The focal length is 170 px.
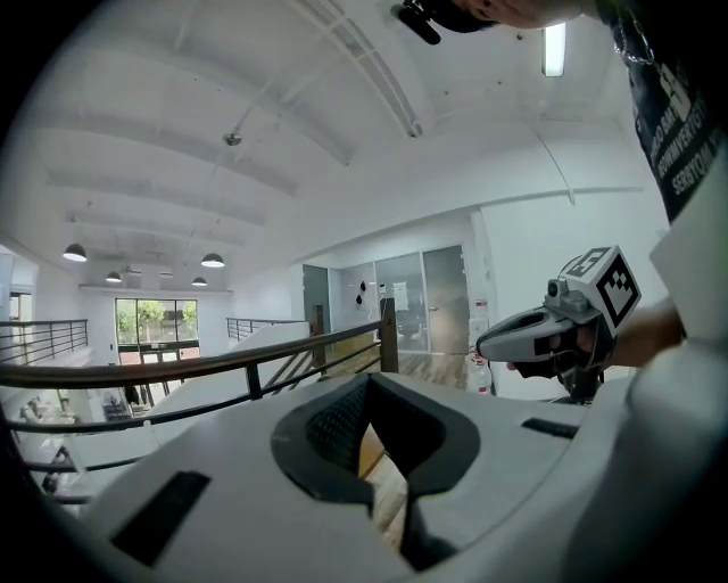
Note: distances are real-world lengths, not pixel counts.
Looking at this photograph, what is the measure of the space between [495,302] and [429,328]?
236.3cm

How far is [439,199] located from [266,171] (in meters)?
3.273

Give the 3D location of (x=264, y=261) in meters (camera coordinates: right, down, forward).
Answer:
(-2.676, -0.760, 4.116)

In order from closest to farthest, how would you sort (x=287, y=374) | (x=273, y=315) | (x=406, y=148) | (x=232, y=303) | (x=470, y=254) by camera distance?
(x=406, y=148)
(x=287, y=374)
(x=470, y=254)
(x=273, y=315)
(x=232, y=303)

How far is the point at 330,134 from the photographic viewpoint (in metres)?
2.131

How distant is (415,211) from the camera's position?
199.5 centimetres

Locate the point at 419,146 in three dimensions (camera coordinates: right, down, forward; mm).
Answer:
(741, -2031, 1961)

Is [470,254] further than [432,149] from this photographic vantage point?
Yes

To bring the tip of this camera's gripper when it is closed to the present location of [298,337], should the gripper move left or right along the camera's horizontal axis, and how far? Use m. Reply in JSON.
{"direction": "left", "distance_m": 1.165}

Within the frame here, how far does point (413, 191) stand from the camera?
202.0 centimetres

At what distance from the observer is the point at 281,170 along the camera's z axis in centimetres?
280.7

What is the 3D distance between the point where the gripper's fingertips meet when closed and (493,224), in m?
2.147

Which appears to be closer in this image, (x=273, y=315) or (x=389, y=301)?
(x=389, y=301)

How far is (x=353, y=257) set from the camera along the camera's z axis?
513.2cm

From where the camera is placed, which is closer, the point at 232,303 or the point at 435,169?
the point at 435,169

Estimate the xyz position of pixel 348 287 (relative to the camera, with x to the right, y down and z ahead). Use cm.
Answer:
(-54.4, -8.3, 521.9)

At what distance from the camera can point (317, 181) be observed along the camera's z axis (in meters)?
3.042

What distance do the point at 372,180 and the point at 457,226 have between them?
2351 millimetres

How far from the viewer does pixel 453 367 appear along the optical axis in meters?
2.894

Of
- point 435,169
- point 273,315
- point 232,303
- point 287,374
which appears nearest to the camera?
point 435,169

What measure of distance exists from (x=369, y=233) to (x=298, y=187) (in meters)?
2.409

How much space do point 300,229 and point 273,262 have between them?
1203 millimetres

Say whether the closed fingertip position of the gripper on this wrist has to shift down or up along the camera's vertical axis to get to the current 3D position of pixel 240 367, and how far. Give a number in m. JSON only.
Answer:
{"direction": "down", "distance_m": 0.331}

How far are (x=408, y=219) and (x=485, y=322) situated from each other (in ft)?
6.724

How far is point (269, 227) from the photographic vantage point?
4.093 m

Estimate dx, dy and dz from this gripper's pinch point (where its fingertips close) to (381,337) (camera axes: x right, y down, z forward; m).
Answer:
(0.176, 0.525, 1.945)

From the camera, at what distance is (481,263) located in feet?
8.627
